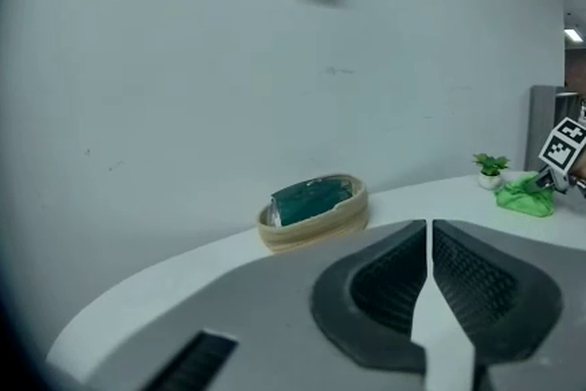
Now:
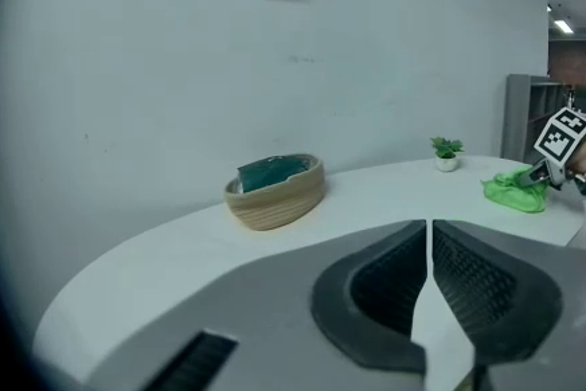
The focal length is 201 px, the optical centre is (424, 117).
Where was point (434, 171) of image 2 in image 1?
[476, 188]
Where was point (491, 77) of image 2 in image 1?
[514, 89]
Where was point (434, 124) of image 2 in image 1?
[468, 139]
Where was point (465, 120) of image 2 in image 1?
[494, 133]
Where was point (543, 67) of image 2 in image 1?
[561, 77]
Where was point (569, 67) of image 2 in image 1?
[578, 76]
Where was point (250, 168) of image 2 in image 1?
[287, 195]
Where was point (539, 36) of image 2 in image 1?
[555, 47]
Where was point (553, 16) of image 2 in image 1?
[565, 25]
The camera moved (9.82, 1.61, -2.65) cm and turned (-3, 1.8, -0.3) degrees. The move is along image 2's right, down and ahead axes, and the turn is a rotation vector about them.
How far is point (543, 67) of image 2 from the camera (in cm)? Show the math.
Same point in image 1: (561, 77)
Lens distortion: too large to triangulate
Depth by eye ≈ 159.0 cm
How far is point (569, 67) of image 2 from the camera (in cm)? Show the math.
Same point in image 1: (578, 76)
Lens distortion: too large to triangulate
Depth by eye ≈ 465.6 cm
